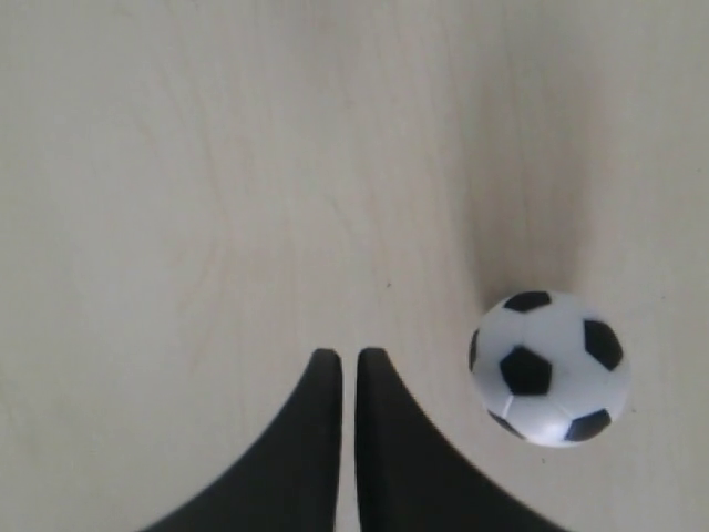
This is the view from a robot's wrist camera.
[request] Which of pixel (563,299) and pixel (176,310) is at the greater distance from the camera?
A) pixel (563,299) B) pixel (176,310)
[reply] B)
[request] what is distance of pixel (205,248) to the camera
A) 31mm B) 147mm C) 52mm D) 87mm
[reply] B)
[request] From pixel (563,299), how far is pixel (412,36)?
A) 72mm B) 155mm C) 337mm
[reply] A)
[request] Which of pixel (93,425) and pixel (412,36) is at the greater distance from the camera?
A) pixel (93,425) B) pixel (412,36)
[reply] A)
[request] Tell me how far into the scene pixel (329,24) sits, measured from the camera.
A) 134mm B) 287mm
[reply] A)
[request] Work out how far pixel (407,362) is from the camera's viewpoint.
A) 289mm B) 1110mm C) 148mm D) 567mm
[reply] C)
